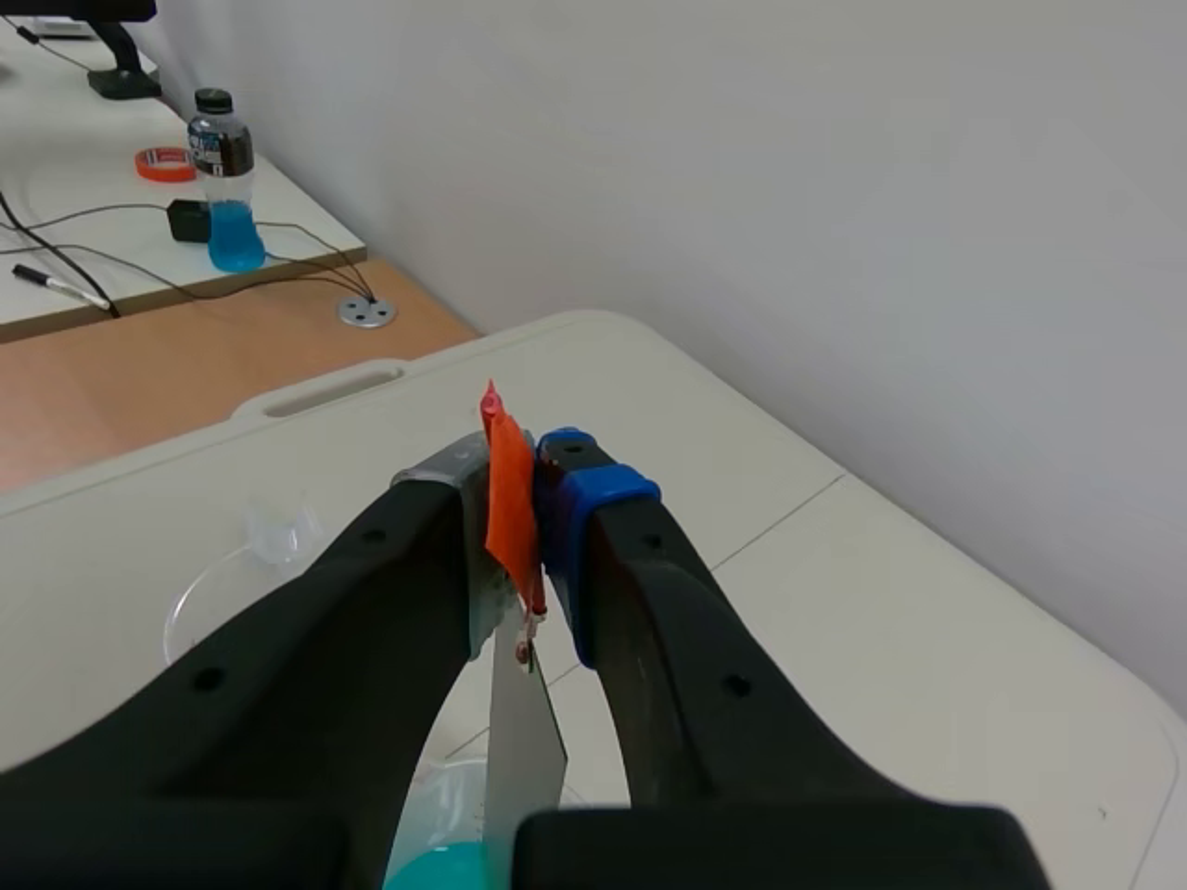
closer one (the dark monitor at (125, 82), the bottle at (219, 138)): bottle
